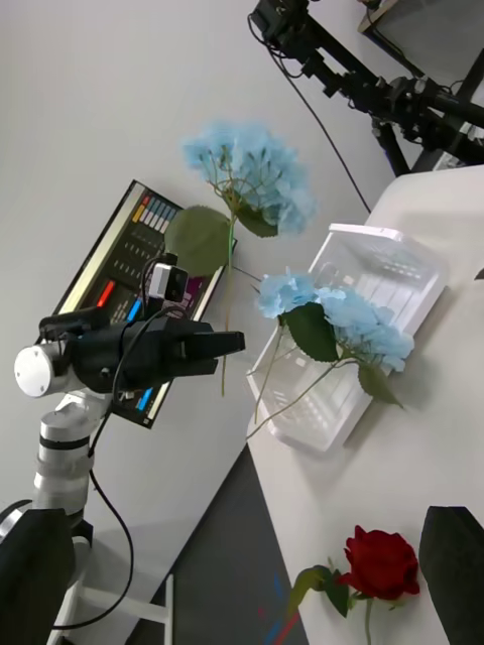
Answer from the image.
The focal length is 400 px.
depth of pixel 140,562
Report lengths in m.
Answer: 2.943 metres
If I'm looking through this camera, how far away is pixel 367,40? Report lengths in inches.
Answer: 83.8 inches
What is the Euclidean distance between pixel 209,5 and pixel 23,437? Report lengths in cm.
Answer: 249.9 centimetres
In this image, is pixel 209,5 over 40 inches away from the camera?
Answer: Yep
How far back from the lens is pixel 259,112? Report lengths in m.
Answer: 2.141 metres
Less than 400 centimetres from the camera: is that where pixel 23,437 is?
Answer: Yep
